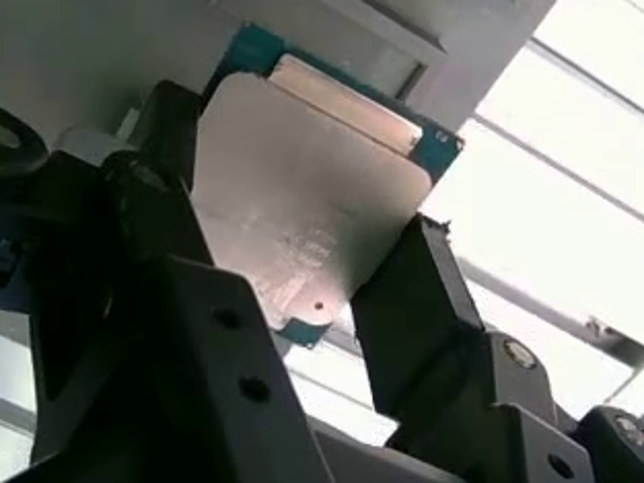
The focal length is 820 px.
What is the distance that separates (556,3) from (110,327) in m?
0.153

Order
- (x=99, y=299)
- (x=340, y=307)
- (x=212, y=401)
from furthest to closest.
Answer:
(x=340, y=307)
(x=99, y=299)
(x=212, y=401)

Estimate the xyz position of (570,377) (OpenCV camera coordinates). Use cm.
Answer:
(7.6, 4.2, 26.1)

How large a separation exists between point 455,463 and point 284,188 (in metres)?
0.057

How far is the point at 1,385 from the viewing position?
0.245m

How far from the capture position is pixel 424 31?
0.194 meters

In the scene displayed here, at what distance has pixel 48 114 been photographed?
19.8cm

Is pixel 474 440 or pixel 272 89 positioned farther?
pixel 272 89

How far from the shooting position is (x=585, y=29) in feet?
0.678

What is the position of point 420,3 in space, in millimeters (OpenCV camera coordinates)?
(23, -56, 192)

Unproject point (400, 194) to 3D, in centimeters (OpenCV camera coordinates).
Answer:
(1.3, -0.8, 14.5)

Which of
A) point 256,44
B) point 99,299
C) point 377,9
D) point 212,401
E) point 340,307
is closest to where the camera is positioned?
point 212,401

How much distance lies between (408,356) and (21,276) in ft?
0.210

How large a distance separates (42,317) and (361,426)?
176 millimetres

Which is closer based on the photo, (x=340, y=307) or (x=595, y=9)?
(x=340, y=307)

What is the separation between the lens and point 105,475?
2.79 inches

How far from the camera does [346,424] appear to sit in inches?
10.47

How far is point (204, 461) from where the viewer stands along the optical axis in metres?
0.069

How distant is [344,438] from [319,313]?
2.63 inches

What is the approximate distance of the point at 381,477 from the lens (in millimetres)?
87

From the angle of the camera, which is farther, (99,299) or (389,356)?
(389,356)

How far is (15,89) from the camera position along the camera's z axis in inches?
7.62

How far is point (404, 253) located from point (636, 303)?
0.129 m
